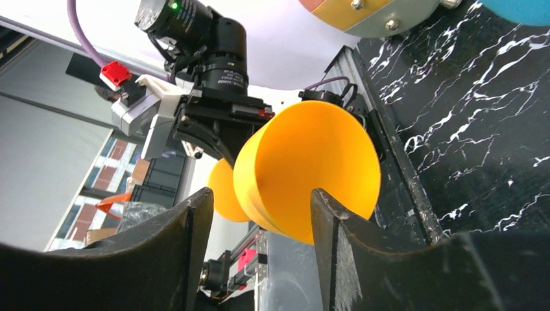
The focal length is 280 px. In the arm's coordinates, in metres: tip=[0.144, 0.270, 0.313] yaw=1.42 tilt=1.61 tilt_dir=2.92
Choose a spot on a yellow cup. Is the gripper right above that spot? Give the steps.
Yellow cup: at (310, 151)
Going straight down, the gripper lands at: (260, 191)
Error right in the picture ≈ 0.007 m
Error up in the picture ≈ 0.038 m
Picture right, in the arm's axes = (cos(yaw), sin(yaw)) = (cos(1.42), sin(1.42)) = (0.150, 0.989)
Picture up, in the arm's axes = (-sin(yaw), cos(yaw)) = (-0.989, 0.150)
Move = error right · picture right + error up · picture up = 0.007 · (0.150, 0.989) + 0.038 · (-0.989, 0.150) = (-0.037, 0.013) m
Goal = tip + move = (0.144, 0.270) + (-0.037, 0.013) = (0.107, 0.283) m
Distance to move = √((-0.037)² + 0.013²) = 0.039 m
Lined up (within 0.02 m)? 0.039 ≥ 0.02, so no
